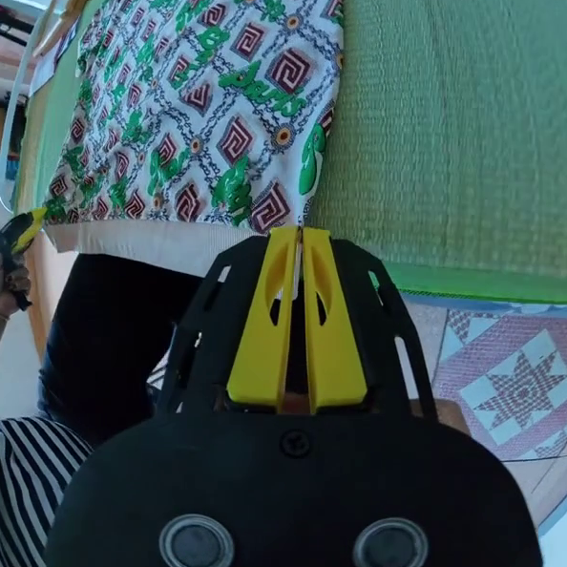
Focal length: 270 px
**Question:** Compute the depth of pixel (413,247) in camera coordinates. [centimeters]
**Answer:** Approx. 19.3 cm

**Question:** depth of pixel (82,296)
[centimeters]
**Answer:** Approx. 40.4 cm

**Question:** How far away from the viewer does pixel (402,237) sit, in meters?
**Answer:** Approx. 0.196 m

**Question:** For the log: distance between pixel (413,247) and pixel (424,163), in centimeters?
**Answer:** Approx. 6.7 cm

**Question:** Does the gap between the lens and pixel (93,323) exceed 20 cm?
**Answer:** Yep

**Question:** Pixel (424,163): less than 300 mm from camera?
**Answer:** Yep

